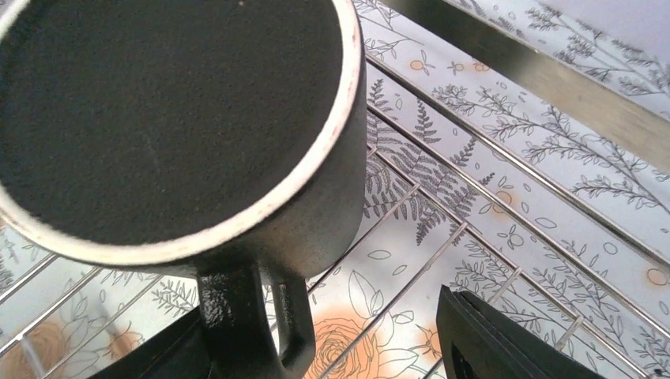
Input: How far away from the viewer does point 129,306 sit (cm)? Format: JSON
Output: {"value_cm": 19.4}
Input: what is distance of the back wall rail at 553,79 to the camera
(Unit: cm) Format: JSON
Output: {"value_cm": 9.0}
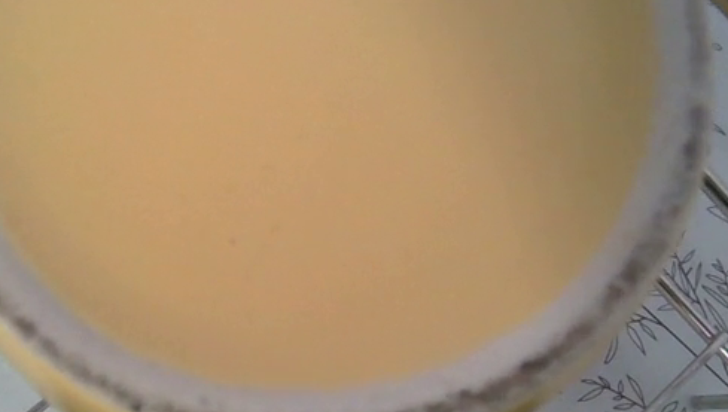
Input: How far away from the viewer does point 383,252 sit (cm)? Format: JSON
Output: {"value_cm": 5.3}
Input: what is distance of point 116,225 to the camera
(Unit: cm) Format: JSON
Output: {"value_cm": 5.0}
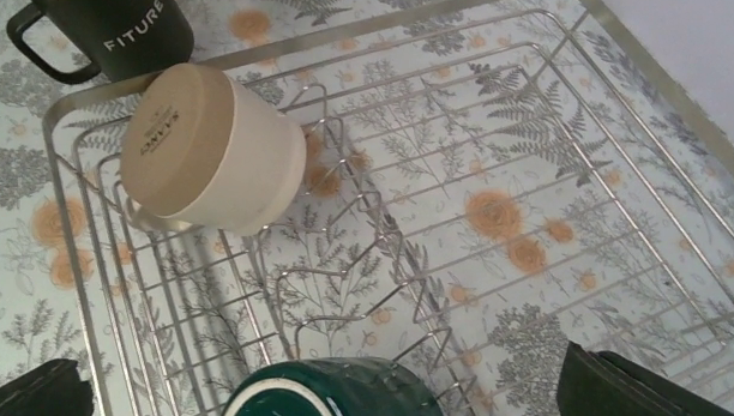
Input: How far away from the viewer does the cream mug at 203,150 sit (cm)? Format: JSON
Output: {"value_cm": 26.7}
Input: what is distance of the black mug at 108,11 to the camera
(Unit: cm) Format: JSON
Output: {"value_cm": 32.9}
